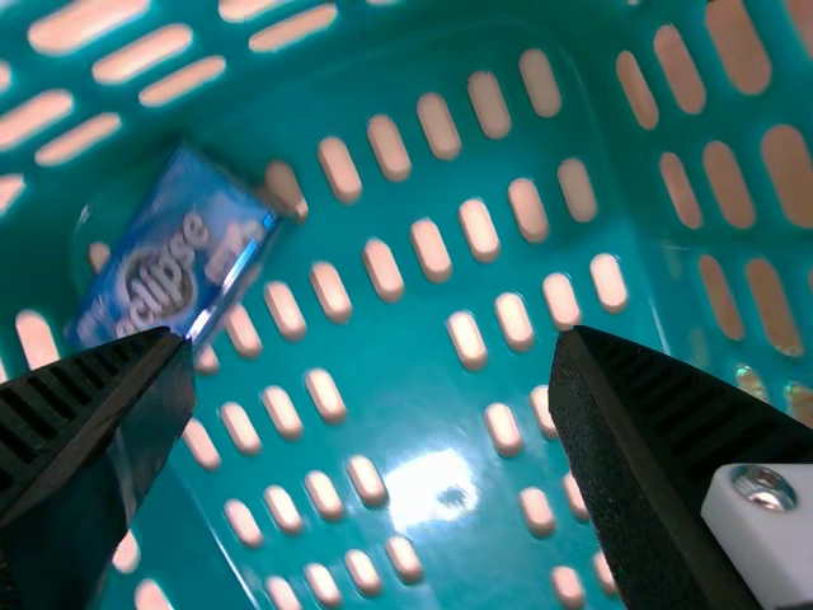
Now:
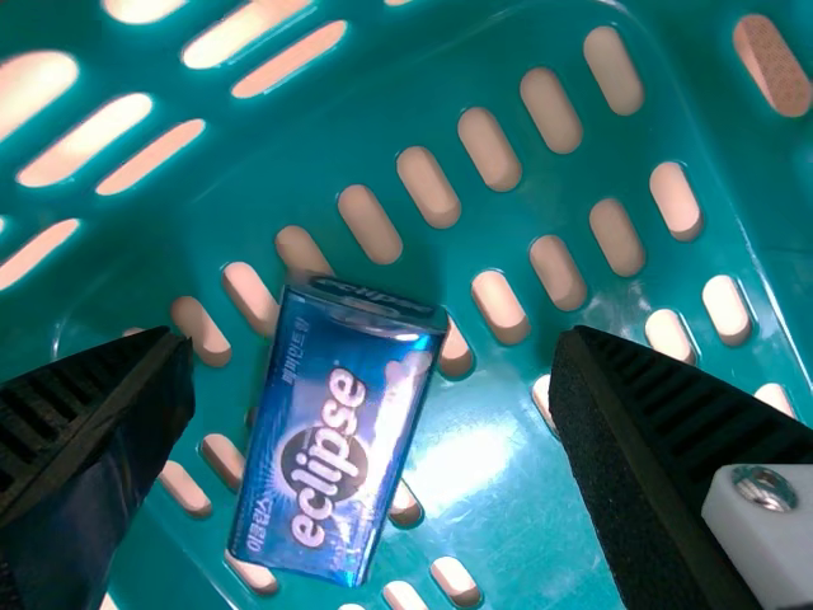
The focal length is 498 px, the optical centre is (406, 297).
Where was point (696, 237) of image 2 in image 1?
[591, 219]
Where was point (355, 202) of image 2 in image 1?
[330, 150]
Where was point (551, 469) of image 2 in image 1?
[456, 393]
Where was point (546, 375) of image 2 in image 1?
[461, 313]
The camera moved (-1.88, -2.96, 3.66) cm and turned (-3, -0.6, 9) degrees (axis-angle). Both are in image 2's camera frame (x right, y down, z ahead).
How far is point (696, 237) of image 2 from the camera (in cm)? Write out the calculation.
In image 1: (591, 219)
Lens distortion: small
Without the rotation = (591, 219) rotated by (3, 0.6, -9) degrees = (582, 163)
Disparity in x = 582 - 696 = -114 px
Pixels from centre = 582 - 406 = 176 px
Depth = (focal length * move right - pixels from centre * move ahead) / disparity = (498 * (-1.88) - 176 * 3.66) / (-114) = (-936.24 - 644.16) / (-114) = -1580.4 / (-114) = 13.9 cm
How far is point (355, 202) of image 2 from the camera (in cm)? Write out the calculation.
In image 1: (330, 150)
Lens distortion: small
Without the rotation = (330, 150) rotated by (3, 0.6, -9) degrees = (310, 135)
Disparity in y = 135 - 202 = -67 px
Pixels from centre = 135 - 297 = -162 px
Depth = (focal length * move down - pixels from centre * move ahead) / disparity = (498 * (-2.96) - (-162) * 3.66) / (-67) = (-1474.08 - (-592.92)) / (-67) = -881.16 / (-67) = 13.2 cm
